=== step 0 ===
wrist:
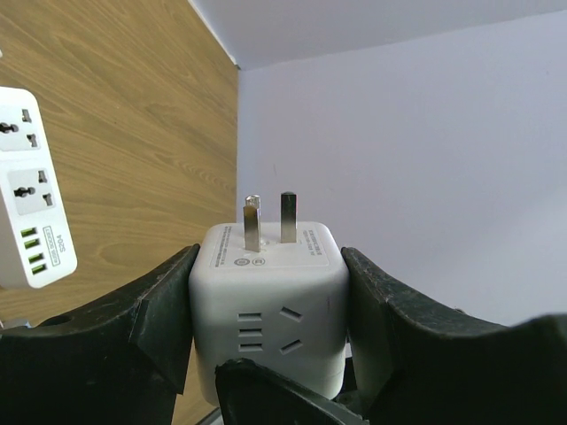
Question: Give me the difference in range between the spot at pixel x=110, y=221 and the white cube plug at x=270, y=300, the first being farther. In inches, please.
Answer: Around 11.1 inches

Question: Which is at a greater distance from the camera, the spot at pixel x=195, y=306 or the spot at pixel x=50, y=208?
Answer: The spot at pixel x=50, y=208

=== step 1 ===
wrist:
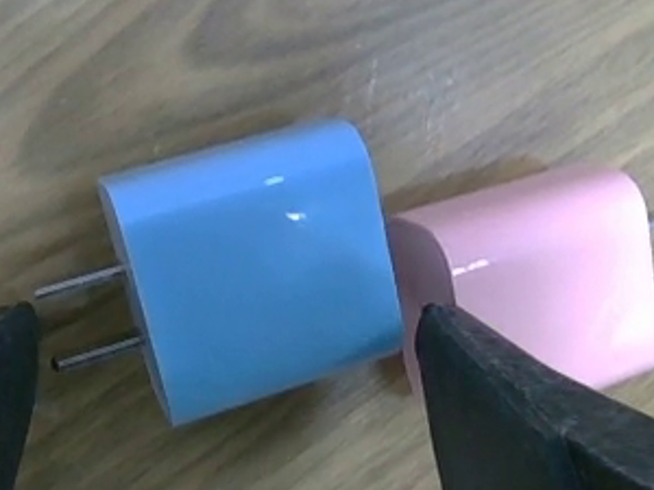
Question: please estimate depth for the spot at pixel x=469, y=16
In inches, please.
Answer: Around 6.6 inches

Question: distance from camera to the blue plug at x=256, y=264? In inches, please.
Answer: Around 5.2 inches

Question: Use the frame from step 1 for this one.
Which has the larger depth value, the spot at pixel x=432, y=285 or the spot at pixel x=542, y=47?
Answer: The spot at pixel x=542, y=47

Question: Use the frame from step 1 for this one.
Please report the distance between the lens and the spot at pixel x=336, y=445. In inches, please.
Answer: Around 6.9 inches

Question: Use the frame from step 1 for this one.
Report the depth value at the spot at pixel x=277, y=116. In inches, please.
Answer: Around 6.2 inches

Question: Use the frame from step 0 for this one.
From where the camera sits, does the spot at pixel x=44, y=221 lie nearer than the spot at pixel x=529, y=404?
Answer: No

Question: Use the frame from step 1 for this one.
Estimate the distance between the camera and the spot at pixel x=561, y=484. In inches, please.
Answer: Around 3.4 inches

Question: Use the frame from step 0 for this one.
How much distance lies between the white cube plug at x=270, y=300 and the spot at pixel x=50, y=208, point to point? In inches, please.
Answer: Around 10.5 inches

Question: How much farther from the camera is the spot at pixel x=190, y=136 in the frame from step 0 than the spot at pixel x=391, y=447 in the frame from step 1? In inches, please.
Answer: 15.7 inches

